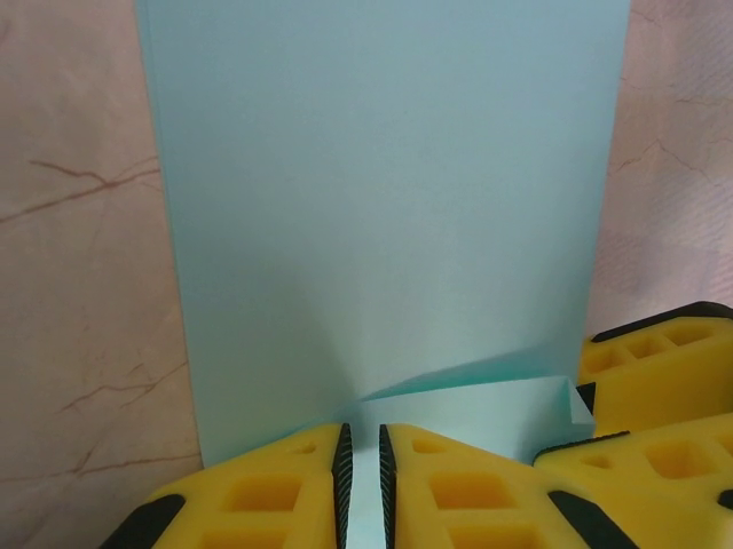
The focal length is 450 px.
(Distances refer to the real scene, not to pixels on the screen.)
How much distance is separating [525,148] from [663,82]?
0.079 metres

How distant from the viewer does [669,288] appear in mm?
208

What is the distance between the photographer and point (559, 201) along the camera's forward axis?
0.122 m

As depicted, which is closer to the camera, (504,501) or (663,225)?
(504,501)

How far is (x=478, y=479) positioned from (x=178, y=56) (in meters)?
0.074

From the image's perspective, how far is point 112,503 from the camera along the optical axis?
66mm

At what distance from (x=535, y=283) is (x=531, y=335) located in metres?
0.017

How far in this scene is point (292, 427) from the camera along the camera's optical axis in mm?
84

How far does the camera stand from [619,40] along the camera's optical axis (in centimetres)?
11.9

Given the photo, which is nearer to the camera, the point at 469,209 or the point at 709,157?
the point at 469,209

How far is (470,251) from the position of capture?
0.102 metres

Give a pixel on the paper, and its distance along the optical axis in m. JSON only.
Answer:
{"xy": [389, 206], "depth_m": 0.084}

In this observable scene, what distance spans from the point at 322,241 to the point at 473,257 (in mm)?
42

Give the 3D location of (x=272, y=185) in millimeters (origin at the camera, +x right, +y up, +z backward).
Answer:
(-13, 14, -68)

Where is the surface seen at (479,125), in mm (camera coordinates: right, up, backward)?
(25, 31, -93)

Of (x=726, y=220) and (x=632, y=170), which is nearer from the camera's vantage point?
(x=632, y=170)

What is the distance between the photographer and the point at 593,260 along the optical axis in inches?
5.68

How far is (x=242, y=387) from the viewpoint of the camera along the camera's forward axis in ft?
0.246
